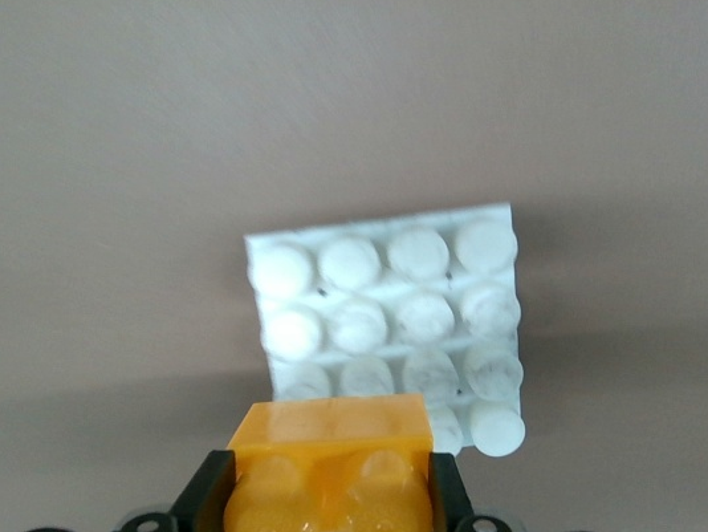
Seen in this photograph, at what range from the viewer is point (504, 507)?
0.292 m

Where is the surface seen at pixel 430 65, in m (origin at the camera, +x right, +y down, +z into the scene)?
(0.035, -0.092, 0.238)

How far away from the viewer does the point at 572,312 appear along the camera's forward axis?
0.266 m

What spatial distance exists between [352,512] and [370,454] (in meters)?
0.017

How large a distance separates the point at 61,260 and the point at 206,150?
9.2cm

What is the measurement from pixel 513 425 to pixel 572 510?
0.290 ft

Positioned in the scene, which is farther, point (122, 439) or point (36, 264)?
point (122, 439)

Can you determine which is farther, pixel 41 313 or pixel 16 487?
pixel 16 487

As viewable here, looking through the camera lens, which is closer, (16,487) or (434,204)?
(434,204)

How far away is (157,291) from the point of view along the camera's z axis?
0.261 metres

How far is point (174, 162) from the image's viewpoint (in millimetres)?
247

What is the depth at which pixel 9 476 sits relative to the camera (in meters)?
0.283

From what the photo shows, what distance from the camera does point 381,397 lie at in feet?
0.609

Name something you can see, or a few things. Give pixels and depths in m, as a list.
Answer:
- yellow block (330, 483): 0.152 m

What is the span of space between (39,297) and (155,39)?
140mm

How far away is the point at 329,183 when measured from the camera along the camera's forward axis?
9.86 inches

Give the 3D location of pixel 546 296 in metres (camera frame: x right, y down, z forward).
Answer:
(0.100, 0.016, 0.264)

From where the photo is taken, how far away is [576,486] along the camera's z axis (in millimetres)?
289
